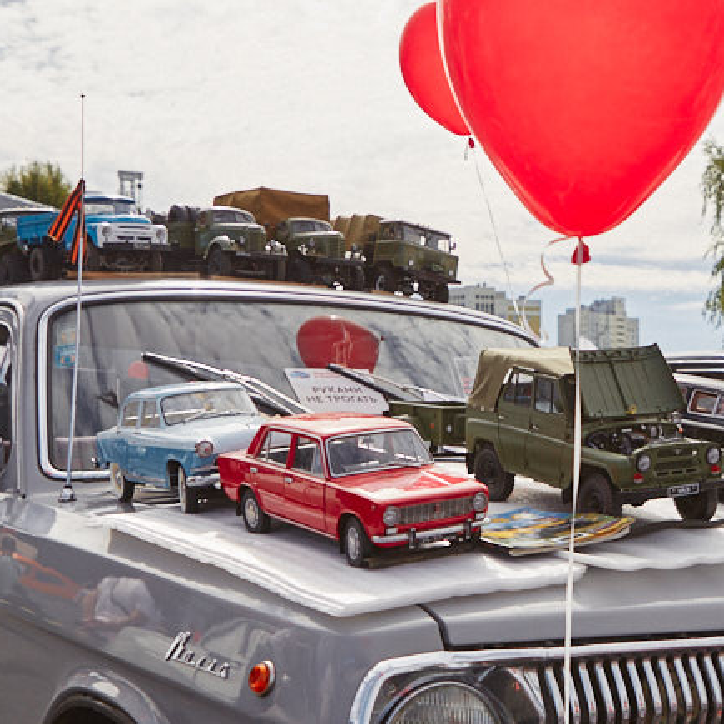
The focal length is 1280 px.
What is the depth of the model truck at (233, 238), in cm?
425.6
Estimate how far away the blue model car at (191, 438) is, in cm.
291.8
